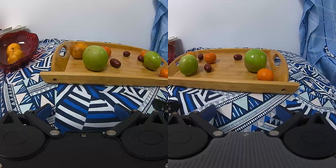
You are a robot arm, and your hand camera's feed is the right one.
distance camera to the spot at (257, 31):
56.7 centimeters
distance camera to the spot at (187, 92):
18.3 centimeters
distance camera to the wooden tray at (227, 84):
17.9 centimeters
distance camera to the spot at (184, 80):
18.0 centimeters
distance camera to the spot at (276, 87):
17.8 centimeters
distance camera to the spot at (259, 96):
18.7 centimeters
